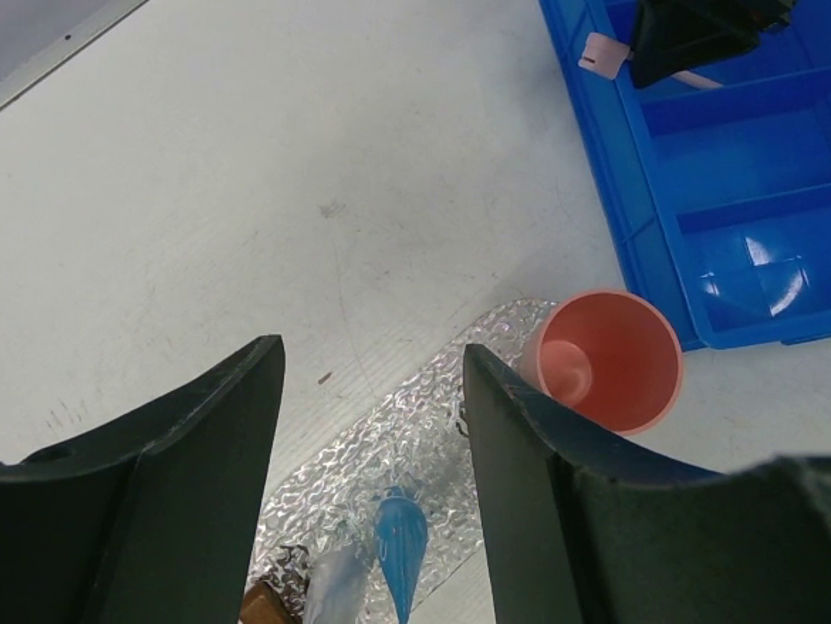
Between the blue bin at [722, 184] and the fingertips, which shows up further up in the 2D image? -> In the 2D image, the blue bin at [722, 184] appears further up.
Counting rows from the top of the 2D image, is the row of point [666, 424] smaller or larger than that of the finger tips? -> The row number is larger for point [666, 424].
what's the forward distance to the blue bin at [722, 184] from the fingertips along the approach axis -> 25.8 centimetres from the fingertips.
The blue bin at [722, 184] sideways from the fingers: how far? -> Around 26.0 centimetres to the right.
